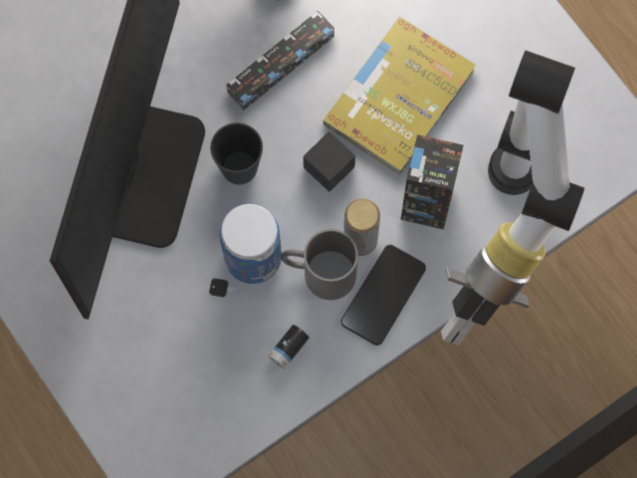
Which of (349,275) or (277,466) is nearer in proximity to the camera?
(349,275)

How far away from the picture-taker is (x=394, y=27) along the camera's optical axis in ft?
8.75

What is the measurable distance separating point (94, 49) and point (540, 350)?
4.046 feet

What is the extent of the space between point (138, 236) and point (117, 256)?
0.04 meters

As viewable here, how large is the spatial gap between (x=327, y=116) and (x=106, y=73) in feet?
1.60

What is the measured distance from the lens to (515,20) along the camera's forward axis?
106.06 inches

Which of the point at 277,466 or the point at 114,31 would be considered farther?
the point at 277,466

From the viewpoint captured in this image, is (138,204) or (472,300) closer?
(472,300)

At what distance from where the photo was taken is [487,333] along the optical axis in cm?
345.1

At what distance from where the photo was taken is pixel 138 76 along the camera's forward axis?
2.42 m

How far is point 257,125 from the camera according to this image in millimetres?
2645

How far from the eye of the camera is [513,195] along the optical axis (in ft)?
8.57

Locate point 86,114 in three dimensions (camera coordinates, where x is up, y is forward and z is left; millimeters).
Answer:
(197, 2652, 367)

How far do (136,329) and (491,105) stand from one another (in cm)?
65.8

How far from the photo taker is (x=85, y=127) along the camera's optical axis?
8.679 feet

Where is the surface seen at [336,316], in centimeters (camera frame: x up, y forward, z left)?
(-11.8, 255.9, -2.8)

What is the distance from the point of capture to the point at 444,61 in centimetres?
265.0

